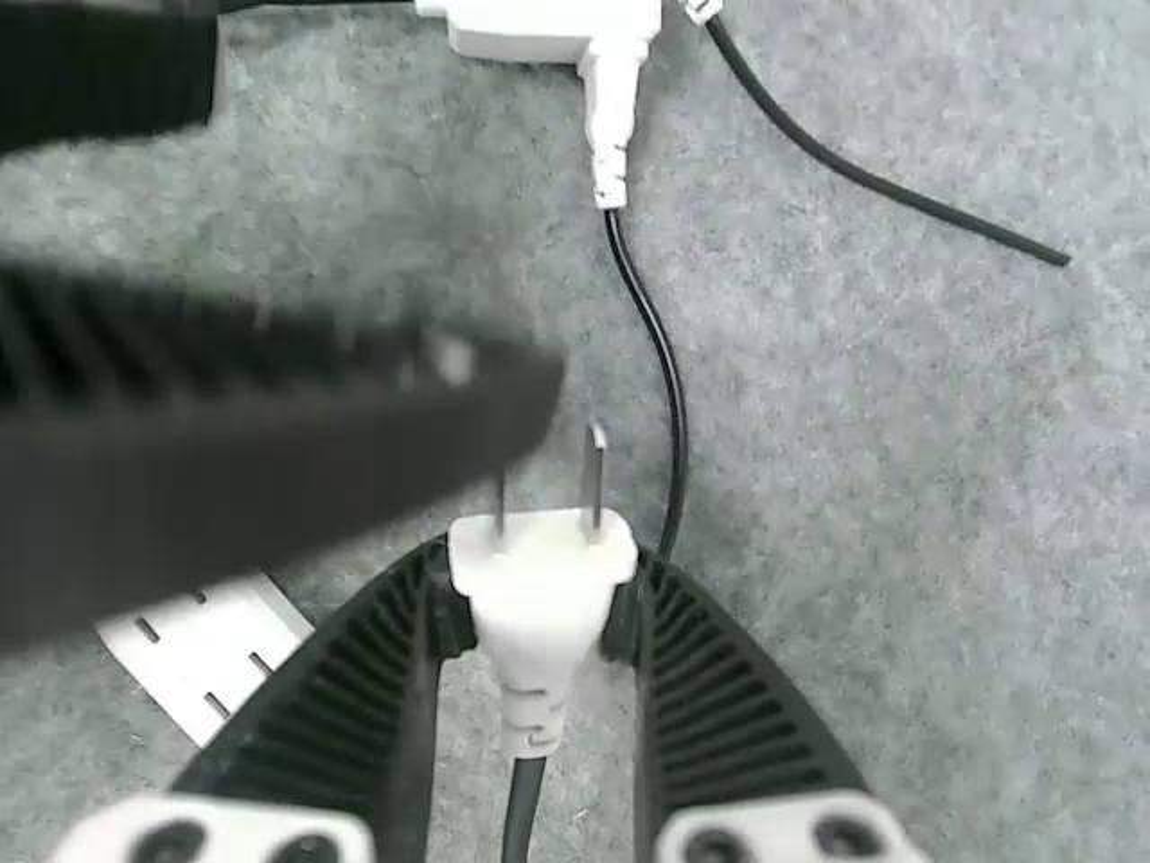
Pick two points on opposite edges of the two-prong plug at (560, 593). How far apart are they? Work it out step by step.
Real size ≈ 2.2 cm
Edge pixels: (474, 618), (633, 573)
Size in the image = √((633 - 474)² + (618 - 573)²) = 165 px
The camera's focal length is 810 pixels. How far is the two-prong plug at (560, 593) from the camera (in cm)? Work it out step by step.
Depth = focal length × real size / size in the image = 810 × 2.2 / 165 = 10.8 cm
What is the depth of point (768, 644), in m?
0.221
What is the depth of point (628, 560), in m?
0.109
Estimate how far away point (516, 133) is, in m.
0.210
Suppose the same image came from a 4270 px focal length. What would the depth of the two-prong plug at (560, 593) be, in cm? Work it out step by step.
Depth = focal length × real size / size in the image = 4270 × 2.2 / 165 = 56.9 cm
